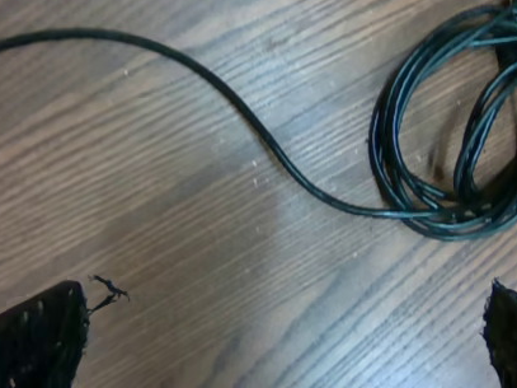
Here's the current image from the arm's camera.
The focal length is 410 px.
What's the horizontal offset of the coil at column 482, row 121 from the tool tip in this view? Round it. 9 cm to the right
find the forward offset of the coil at column 482, row 121 from the fingertips along the gripper's pointing direction
Round it. 12 cm
